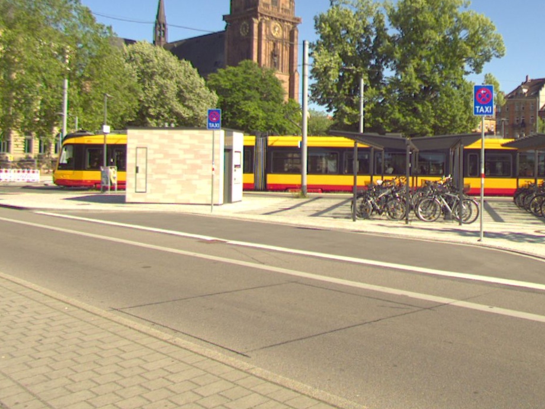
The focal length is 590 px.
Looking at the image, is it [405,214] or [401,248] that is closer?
[401,248]

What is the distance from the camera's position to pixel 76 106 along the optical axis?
6627 centimetres

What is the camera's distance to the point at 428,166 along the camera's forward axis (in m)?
31.7

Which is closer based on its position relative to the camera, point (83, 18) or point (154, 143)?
point (154, 143)

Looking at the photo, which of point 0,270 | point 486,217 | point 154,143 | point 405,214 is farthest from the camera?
point 154,143

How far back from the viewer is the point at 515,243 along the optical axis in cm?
1183

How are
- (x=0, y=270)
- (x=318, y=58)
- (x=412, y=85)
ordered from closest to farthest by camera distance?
(x=0, y=270), (x=412, y=85), (x=318, y=58)

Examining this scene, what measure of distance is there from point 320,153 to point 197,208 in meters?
12.4

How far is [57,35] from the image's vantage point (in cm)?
6496

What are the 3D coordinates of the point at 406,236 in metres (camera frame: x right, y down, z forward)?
(2.94, 0.70, 12.81)

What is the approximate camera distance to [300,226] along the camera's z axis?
15427 millimetres

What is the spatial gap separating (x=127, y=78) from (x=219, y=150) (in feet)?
163

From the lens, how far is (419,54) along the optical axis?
5714cm

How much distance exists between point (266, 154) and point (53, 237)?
21.3m

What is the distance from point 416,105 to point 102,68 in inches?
1338

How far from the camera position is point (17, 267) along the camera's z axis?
9.10 metres

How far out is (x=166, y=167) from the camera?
23165mm

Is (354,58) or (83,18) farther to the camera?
(83,18)

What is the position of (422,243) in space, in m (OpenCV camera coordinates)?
(3.04, 0.78, 11.84)

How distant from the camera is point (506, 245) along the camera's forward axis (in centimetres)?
1126

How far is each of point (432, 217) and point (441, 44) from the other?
44.9 m

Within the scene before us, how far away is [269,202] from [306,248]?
14149 millimetres

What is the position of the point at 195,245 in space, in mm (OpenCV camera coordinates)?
(-1480, 771, 12328)
